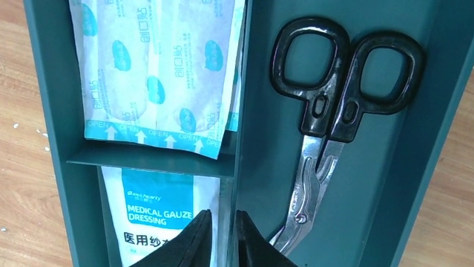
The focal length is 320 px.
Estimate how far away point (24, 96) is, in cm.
15.3
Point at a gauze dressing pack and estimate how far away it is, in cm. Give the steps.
Position in the image: (156, 46)
Edges: (81, 79), (233, 79)
Size in pixels = 233 - 81 = 152 px
Actual size ≈ 6.6 cm
Depth = focal length × actual size / size in pixels = 320 × 6.6 / 152 = 13.9 cm
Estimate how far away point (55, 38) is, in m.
0.122
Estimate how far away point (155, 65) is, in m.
0.134
